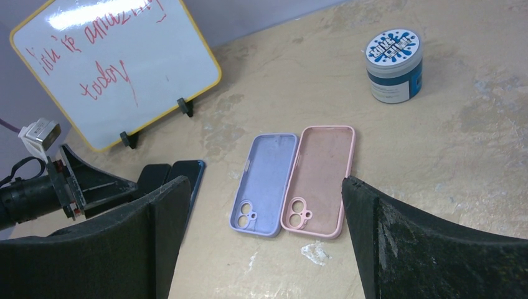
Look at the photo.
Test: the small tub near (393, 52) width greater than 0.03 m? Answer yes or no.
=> yes
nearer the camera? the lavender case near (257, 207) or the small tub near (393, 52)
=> the small tub
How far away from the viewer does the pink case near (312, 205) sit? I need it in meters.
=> 0.340 m
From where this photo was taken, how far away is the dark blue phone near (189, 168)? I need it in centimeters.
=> 46.2 cm
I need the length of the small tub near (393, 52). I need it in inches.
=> 3.5 in
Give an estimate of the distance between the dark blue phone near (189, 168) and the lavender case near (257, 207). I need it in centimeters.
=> 15.8 cm
